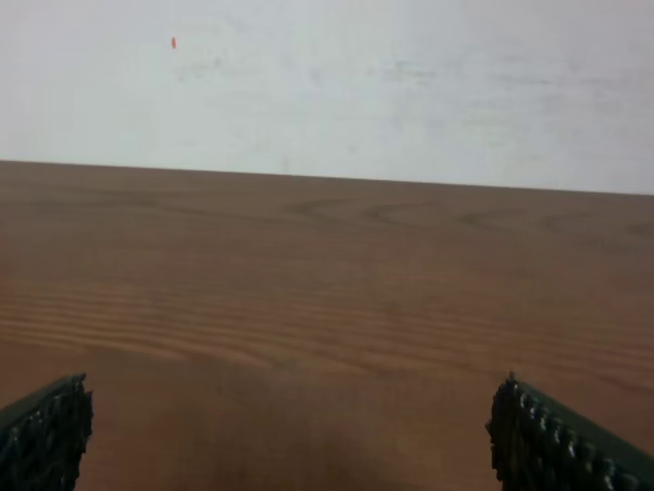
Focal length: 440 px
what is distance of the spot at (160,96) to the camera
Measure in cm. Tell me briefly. Roughly 55.8 centimeters from the viewpoint.
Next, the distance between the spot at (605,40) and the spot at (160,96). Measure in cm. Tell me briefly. Approximately 54.2 centimeters.
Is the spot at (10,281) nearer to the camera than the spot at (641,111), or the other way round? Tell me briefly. The spot at (10,281) is nearer the lens.
